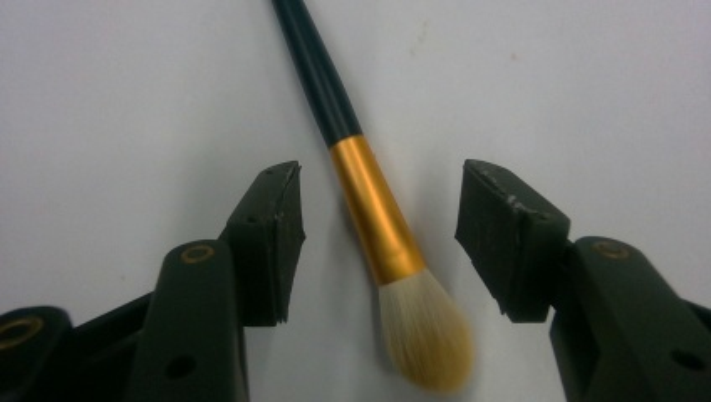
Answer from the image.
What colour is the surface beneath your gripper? The surface is a pale greyish white.
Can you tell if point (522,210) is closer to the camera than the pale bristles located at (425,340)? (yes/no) Yes
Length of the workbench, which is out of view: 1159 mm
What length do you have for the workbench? The workbench is 1159 mm long.
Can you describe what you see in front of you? A brush with a dark handle, a gold metal band and pale bristles lies on a plain, light surface. My two black gripper fingers are open on either side of it, and the end of its handle runs out of view at the top.
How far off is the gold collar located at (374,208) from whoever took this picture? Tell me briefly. 11.1 cm or so.
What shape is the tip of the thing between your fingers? Rounded, like a teardrop
